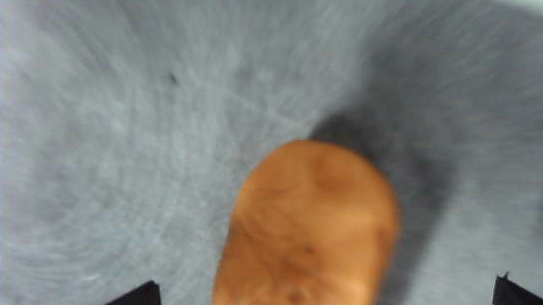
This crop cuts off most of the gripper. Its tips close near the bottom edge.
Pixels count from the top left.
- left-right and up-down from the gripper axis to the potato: 0.008m to the left, then 0.004m up
